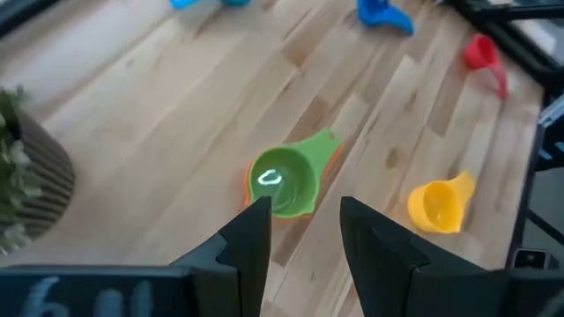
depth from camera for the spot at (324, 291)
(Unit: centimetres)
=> 35.1 cm.
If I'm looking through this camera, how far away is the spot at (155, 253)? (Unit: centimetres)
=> Maybe 30.4 cm.
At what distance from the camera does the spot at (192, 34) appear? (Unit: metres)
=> It's 0.387 m away.
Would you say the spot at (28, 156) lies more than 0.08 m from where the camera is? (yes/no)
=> yes
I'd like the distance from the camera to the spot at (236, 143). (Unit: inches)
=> The depth is 14.4 in.
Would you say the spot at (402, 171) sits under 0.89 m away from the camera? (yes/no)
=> yes
